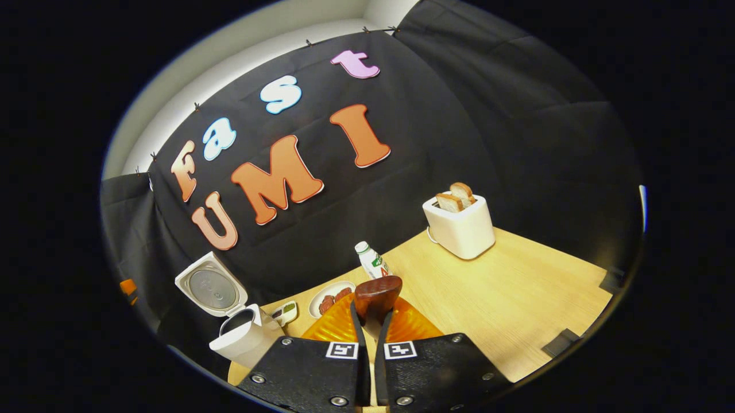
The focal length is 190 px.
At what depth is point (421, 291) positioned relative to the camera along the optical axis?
0.442 metres

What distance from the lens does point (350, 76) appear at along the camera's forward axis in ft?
1.809

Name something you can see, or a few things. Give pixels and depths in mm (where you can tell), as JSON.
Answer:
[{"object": "white toaster", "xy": [459, 226], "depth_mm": 401}, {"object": "table", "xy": [517, 310]}, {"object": "wooden spoon", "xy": [376, 293], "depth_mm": 98}, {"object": "open rice cooker", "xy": [241, 344]}, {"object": "small dish", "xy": [285, 312]}, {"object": "small bottle", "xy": [372, 261], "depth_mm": 454}]

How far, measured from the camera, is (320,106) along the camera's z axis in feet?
1.878

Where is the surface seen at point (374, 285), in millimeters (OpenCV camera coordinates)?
(4, 54, 109)

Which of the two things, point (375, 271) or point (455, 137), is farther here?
point (455, 137)

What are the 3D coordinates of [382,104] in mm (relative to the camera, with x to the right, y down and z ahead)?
(52, -456, 588)

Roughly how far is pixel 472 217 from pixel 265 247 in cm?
74.7

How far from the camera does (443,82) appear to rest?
57.3cm

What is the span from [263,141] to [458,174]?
779mm

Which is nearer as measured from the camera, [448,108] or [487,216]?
[487,216]

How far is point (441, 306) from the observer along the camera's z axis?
35.3 cm

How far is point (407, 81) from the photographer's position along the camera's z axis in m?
0.569

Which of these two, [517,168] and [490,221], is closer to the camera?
[490,221]

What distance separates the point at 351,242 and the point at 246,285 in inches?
24.54

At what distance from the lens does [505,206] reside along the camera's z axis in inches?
28.19

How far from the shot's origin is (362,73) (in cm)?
54.9

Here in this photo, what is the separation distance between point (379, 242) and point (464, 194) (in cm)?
38.2
